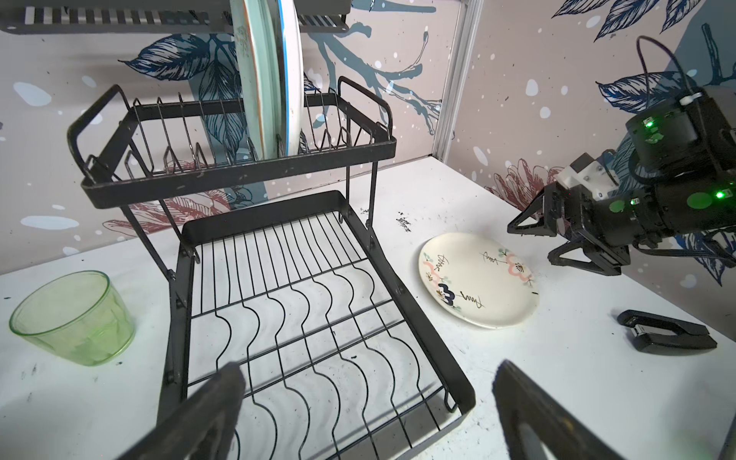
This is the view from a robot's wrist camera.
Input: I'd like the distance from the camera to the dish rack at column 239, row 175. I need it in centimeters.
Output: approximately 22.2 centimeters
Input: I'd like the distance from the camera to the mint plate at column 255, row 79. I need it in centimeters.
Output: approximately 19.8 centimeters
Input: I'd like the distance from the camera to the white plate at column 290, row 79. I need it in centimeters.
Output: approximately 20.2 centimeters
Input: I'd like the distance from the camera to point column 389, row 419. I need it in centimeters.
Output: approximately 29.7 centimeters
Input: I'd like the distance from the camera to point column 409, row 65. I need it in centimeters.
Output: approximately 67.4 centimeters
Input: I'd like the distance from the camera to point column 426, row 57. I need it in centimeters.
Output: approximately 68.9 centimeters
